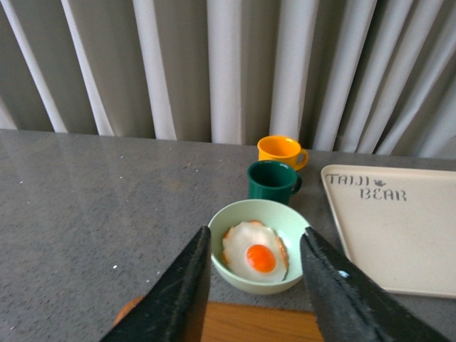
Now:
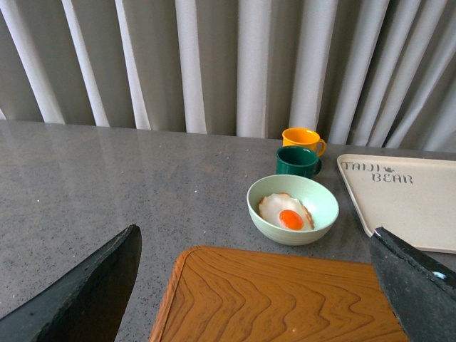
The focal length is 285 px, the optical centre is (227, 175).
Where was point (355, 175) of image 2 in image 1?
[340, 191]
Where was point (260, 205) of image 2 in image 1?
[224, 240]
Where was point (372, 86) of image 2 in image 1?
[362, 87]
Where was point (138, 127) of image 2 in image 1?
[100, 133]
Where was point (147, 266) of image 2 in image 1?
[80, 326]
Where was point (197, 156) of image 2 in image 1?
[162, 169]
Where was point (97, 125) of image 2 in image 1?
[55, 130]
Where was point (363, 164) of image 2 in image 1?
[351, 177]
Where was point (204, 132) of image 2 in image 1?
[174, 139]
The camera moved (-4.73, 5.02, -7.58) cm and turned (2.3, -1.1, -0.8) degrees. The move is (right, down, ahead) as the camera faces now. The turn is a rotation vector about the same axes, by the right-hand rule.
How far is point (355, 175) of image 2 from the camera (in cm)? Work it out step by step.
Match in image 1: (340, 191)
Lens distortion: small
Without the rotation = (340, 191) rotated by (-2.3, 1.1, 0.8) degrees = (346, 204)
Disparity in y = 204 − 175 = 29 px
Pixels from centre = 204 − 175 = 29 px
Depth = (focal length × move down − pixels from centre × move ahead) ÷ disparity = (285 × 5.02 − 29 × (-7.58)) ÷ 29 = (1430.7 − (-219.82)) ÷ 29 = 1650.52 ÷ 29 = 56.9 cm
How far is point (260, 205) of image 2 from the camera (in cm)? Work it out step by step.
Match in image 1: (224, 240)
Lens distortion: small
Without the rotation = (224, 240) rotated by (-2.3, 1.1, 0.8) degrees = (228, 252)
Disparity in y = 252 − 205 = 47 px
Pixels from centre = 252 − 175 = 77 px
Depth = (focal length × move down − pixels from centre × move ahead) ÷ disparity = (285 × 5.02 − 77 × (-7.58)) ÷ 47 = (1430.7 − (-583.66)) ÷ 47 = 2014.36 ÷ 47 = 42.9 cm
